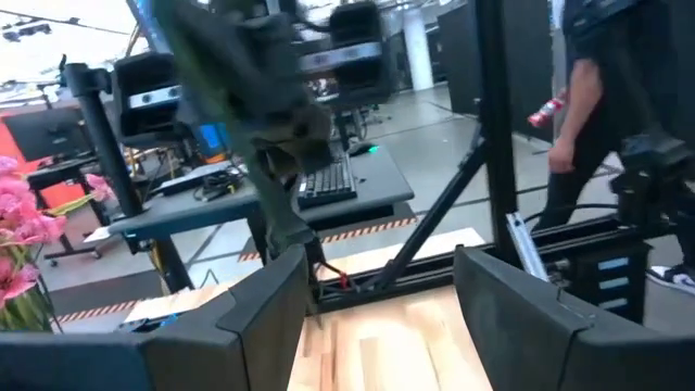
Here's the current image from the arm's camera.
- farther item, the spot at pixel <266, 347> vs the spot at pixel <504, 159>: the spot at pixel <504, 159>
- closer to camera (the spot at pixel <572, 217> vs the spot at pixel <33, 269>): the spot at pixel <33, 269>
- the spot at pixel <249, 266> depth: 259.9 centimeters
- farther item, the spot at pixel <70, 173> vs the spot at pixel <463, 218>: the spot at pixel <70, 173>
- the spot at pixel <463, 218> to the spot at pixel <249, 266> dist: 161.2 centimeters
